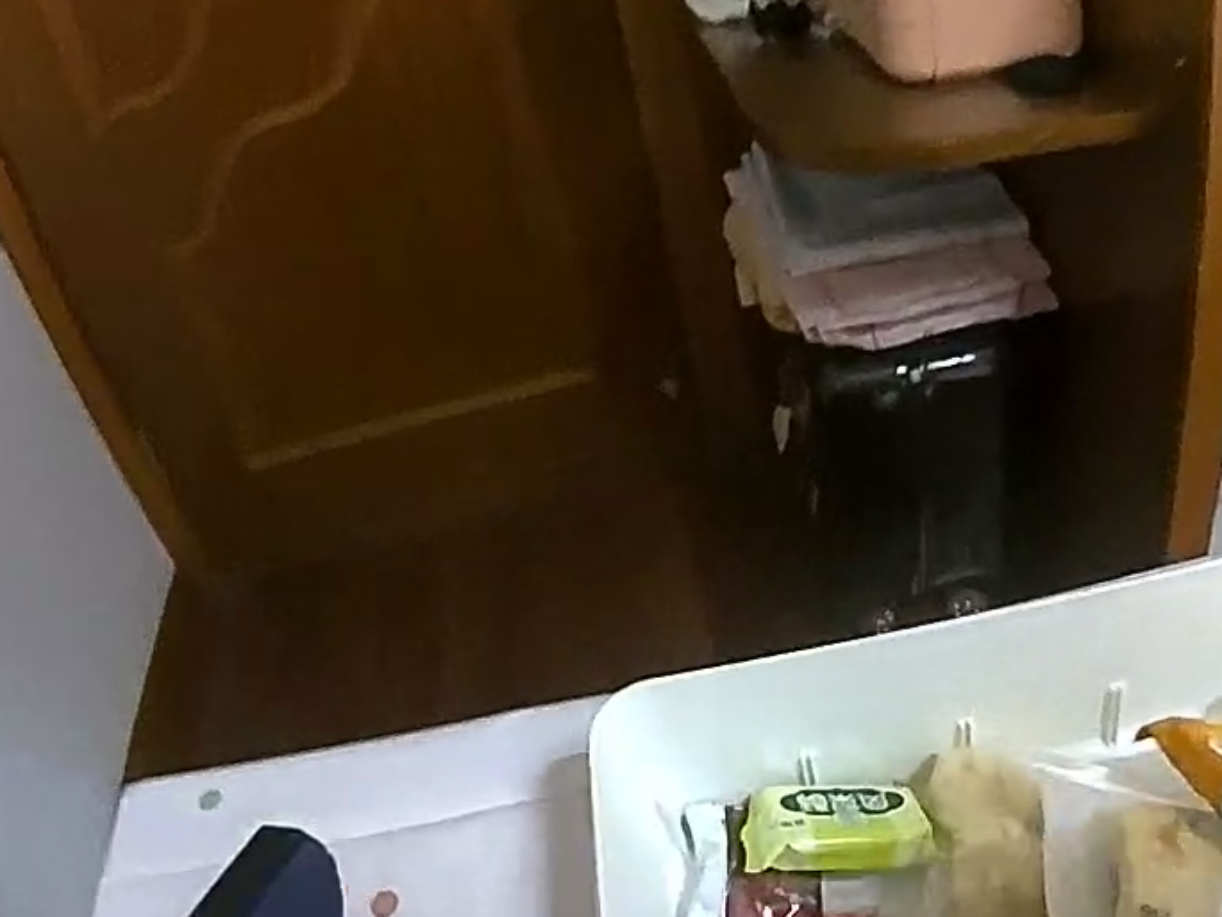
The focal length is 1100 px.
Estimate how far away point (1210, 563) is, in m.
0.363
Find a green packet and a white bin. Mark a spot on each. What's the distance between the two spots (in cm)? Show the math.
Green packet: pixel (801, 826), depth ≈ 36.9 cm
White bin: pixel (1060, 674), depth ≈ 38.5 cm
Difference across the image ≈ 10.6 cm
Depth difference = 38.5 - 36.9 = 1.6 cm
Straight-line distance = √(difference across the image² + depth difference²) = √(10.6² + 1.6²) = 10.7 cm
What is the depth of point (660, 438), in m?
1.578
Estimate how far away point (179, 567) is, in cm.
153.3
